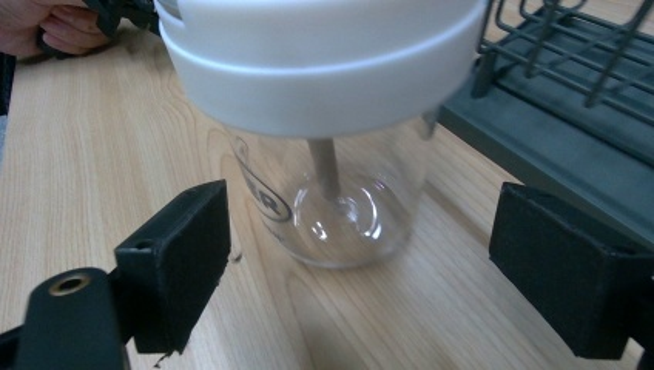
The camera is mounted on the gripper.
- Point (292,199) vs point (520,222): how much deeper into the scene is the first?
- About 3.1cm
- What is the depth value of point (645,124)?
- About 15.7cm
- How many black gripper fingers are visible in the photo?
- There are two black gripper fingers.
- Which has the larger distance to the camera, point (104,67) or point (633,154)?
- Point (104,67)
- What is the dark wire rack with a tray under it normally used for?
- Draining and drying dishes
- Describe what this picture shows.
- A clear container with a white lid stands on a light wooden surface between two black gripper fingers, with a dark wire rack on a tray to the right and part of a hand at the top left.
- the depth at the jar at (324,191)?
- About 11.1cm
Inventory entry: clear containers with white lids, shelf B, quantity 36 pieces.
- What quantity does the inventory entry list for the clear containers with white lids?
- 36 pieces
